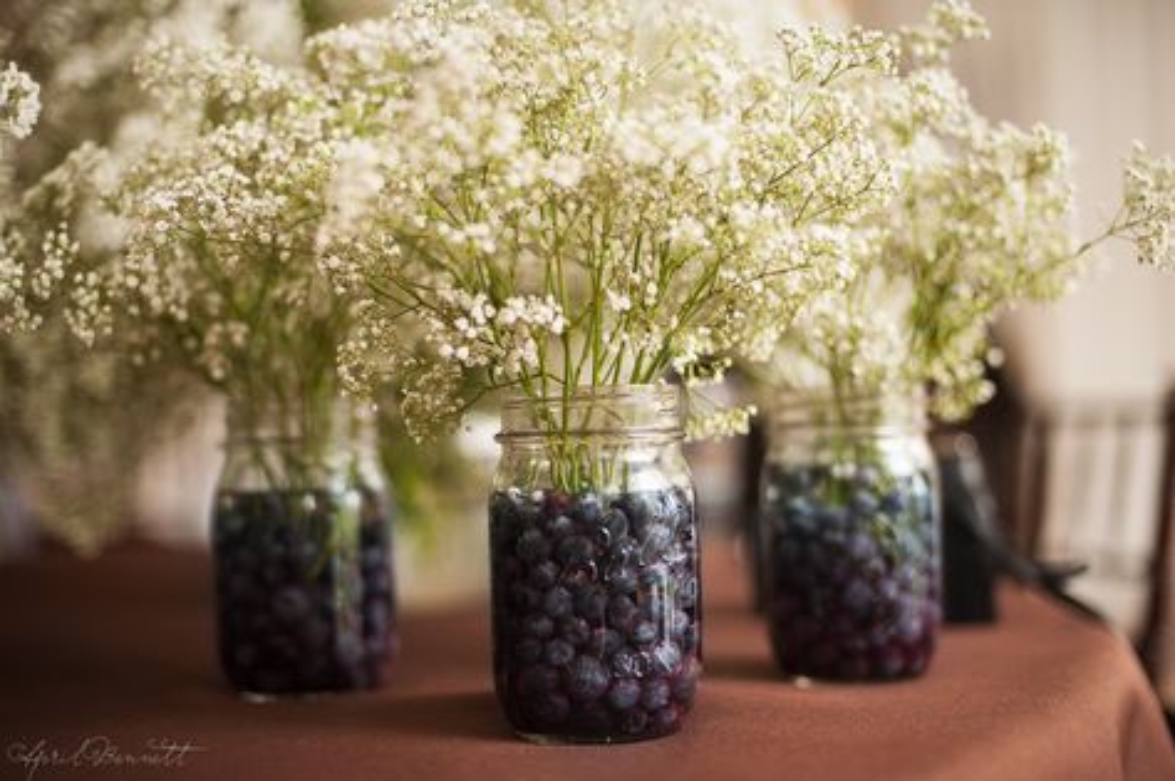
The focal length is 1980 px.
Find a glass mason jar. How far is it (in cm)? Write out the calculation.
Pixel: (596, 566)
Edges: (593, 390), (596, 742)
Size in pixels = √((596 - 593)² + (742 - 390)²) = 352 px
Physical size ≈ 13.0 cm
Depth = focal length × physical size / size in pixels = 1980 × 13.0 / 352 = 73.1 cm
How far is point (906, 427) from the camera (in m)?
0.85
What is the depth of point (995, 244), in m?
0.82
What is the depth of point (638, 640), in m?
0.72
